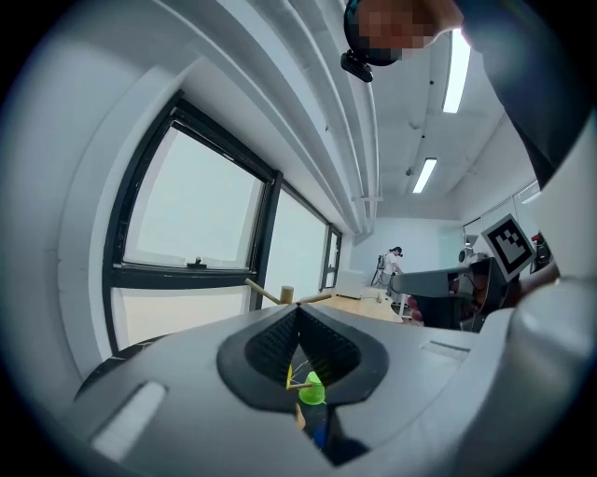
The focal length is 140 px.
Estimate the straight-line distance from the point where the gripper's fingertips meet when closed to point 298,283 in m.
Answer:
1.691

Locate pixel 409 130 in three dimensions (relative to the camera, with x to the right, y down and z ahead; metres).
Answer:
(1.890, -1.767, 1.665)

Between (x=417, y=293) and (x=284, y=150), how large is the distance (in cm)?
103.0

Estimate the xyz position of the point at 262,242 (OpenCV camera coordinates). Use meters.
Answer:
(-0.272, 0.059, 1.052)

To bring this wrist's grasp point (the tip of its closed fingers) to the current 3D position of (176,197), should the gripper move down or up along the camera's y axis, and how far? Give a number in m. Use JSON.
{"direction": "up", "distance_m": 0.252}

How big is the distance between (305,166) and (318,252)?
60.69 inches

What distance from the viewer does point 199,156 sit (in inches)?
25.68

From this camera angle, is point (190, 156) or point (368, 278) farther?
point (368, 278)

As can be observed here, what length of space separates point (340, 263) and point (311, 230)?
5.965 feet

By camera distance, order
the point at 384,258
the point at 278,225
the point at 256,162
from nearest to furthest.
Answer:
the point at 256,162
the point at 278,225
the point at 384,258

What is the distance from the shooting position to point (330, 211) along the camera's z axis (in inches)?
77.93

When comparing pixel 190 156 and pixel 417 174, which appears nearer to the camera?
pixel 190 156

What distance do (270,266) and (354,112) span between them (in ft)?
7.951

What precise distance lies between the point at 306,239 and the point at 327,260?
949 mm

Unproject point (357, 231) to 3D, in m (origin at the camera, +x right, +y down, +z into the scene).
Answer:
(1.709, -0.100, 3.850)

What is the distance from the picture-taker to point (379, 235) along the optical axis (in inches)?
152.37

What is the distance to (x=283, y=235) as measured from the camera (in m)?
1.390

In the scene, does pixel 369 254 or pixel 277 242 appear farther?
pixel 369 254

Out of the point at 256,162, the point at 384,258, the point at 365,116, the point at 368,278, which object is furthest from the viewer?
the point at 368,278

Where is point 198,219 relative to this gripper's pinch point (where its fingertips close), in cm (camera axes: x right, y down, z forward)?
(-58.2, -14.3, 59.7)

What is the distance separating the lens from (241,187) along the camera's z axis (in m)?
0.949

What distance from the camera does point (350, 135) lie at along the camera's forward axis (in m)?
0.901

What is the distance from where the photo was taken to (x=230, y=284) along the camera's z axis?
83.8cm

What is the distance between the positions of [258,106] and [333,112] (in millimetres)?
463

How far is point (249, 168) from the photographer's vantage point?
90.7 cm

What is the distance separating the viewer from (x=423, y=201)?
3451 mm

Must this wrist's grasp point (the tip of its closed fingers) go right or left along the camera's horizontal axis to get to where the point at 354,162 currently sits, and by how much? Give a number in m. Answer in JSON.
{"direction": "right", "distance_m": 0.512}
